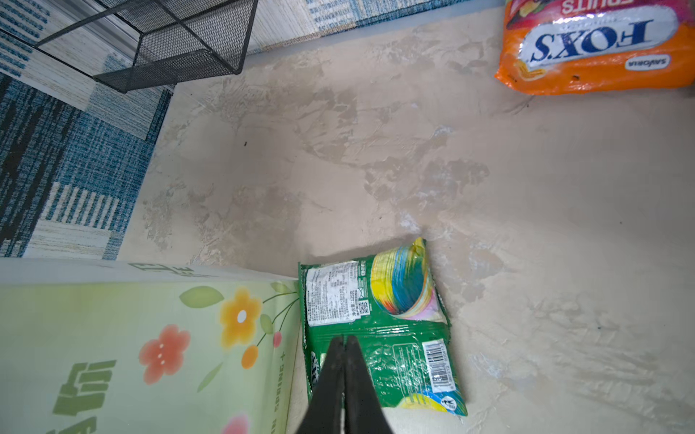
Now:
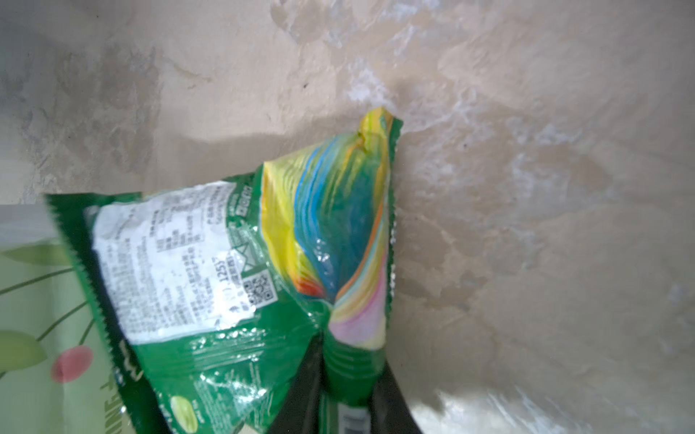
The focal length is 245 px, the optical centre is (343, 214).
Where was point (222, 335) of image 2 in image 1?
[347, 324]
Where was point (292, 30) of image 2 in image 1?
[374, 195]
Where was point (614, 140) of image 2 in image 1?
[502, 249]
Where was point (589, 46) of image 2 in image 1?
[489, 216]
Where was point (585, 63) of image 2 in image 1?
[489, 221]
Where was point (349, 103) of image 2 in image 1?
[400, 227]
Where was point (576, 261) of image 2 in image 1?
[496, 294]
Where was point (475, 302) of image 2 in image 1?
[459, 314]
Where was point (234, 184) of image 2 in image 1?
[357, 262]
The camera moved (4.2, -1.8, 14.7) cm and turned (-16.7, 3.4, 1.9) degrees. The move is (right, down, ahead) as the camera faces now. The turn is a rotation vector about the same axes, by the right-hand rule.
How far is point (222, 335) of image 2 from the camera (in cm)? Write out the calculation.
In image 1: (347, 324)
Lens distortion: small
With the camera's turn undone = (347, 324) rotated by (16.7, -3.4, -1.9) degrees = (335, 246)
Shift in x = 335 - 222 = 113 px
Pixels from centre = 335 - 343 = -8 px
Depth = (focal length * move right - pixels from centre * move ahead) / shift = (245 * 4.2 - (-8) * 14.7) / 113 = (1029 - (-117.6)) / 113 = 1146.6 / 113 = 10.1 cm
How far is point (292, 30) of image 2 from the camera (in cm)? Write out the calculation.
In image 1: (374, 195)
Lens distortion: small, but non-square pixels can throw off triangulation
Depth by eye ≈ 11.9 cm
